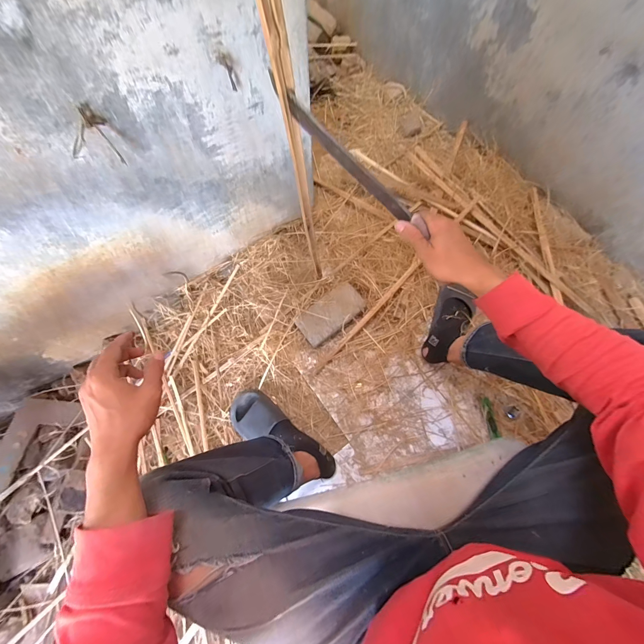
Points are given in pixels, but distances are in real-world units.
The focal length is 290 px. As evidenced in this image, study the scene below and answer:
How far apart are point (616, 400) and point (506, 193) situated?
1.001 meters

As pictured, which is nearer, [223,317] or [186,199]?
[186,199]

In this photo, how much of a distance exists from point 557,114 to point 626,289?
1.951ft

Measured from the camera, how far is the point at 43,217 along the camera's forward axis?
533mm

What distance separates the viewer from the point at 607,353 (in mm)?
337

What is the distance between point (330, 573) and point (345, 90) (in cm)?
158.6

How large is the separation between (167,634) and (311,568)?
16.4cm

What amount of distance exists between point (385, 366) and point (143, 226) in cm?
72.6

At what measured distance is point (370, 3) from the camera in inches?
46.67

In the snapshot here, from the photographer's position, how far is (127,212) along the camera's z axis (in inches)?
24.59

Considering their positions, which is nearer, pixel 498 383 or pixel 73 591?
pixel 73 591

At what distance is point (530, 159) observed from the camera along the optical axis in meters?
1.062

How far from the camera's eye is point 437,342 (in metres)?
0.817

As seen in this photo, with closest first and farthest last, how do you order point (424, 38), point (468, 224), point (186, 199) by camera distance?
point (186, 199)
point (468, 224)
point (424, 38)

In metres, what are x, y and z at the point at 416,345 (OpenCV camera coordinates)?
(0.294, 0.073, 0.911)

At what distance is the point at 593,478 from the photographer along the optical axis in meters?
0.385

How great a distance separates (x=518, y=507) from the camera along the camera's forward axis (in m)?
0.429

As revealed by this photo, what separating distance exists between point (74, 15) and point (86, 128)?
0.455ft

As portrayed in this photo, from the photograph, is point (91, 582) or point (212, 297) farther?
point (212, 297)

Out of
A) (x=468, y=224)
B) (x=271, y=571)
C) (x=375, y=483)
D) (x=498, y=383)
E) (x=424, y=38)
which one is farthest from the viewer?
(x=424, y=38)

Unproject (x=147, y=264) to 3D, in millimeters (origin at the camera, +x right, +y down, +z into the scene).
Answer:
(-457, -149, 767)

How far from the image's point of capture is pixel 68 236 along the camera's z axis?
23.08 inches

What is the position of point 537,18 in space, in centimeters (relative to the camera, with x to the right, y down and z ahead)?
(61.8, -86.9, 83.8)
